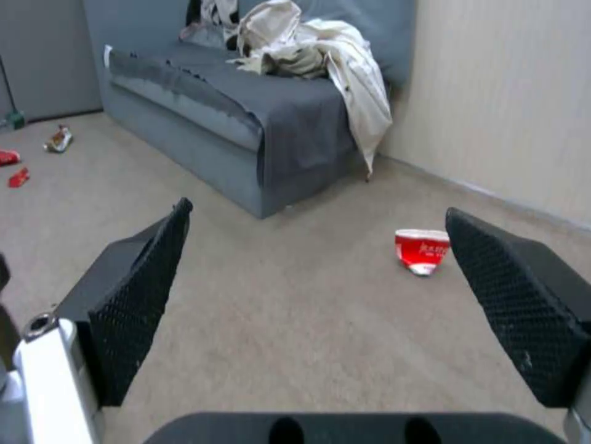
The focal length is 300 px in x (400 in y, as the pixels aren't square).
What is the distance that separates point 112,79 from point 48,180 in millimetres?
534

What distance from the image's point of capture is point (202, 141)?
1050 mm

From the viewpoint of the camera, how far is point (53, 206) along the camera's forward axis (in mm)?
963

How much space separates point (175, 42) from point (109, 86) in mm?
389

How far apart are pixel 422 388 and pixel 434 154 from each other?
0.896 metres

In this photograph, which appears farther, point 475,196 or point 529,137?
point 475,196

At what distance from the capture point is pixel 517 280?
8.5cm

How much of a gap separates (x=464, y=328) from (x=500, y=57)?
0.785m

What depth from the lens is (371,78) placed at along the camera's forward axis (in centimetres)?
104.5

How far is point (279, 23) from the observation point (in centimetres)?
122.6

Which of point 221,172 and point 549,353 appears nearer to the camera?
point 549,353

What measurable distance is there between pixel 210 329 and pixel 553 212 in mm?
1162

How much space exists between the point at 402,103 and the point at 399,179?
0.839 feet

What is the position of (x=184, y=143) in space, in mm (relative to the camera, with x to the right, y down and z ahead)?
(-428, -231, 1149)

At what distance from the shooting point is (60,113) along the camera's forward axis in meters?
1.624

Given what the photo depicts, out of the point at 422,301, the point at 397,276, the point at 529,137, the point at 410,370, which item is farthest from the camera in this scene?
the point at 529,137

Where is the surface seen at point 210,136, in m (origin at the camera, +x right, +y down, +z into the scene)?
(-0.284, -0.219, 1.000)

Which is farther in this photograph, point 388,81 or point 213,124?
point 388,81

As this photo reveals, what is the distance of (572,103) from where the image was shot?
3.062 ft

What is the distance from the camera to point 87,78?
5.421 ft

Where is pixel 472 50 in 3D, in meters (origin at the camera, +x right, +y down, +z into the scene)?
(0.635, -0.468, 1.068)

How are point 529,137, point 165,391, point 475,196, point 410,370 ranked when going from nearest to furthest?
point 165,391
point 410,370
point 529,137
point 475,196

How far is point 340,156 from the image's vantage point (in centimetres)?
106.4
